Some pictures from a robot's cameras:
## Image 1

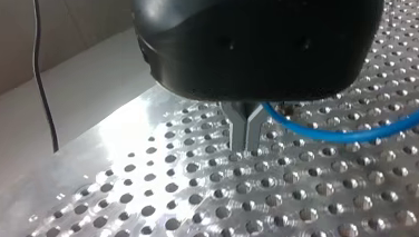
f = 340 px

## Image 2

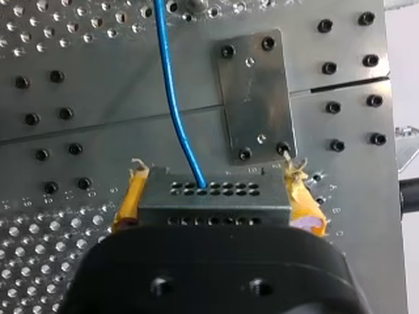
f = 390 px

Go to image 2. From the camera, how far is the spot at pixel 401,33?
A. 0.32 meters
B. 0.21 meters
A.
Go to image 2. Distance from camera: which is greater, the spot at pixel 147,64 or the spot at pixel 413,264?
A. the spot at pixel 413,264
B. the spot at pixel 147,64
A.
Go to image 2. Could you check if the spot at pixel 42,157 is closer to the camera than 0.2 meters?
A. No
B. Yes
A.
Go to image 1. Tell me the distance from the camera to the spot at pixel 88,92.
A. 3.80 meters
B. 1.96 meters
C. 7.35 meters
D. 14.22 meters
B.
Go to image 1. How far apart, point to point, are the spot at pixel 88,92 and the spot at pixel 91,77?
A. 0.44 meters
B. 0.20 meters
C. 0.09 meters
B.
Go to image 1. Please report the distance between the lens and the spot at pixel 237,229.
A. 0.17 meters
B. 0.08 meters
A.
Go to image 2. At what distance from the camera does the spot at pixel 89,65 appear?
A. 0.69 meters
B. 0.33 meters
B.
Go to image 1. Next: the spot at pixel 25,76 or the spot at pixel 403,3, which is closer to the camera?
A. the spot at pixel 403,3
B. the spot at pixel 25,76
A.
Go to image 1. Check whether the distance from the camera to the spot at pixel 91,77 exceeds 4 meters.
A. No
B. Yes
A.
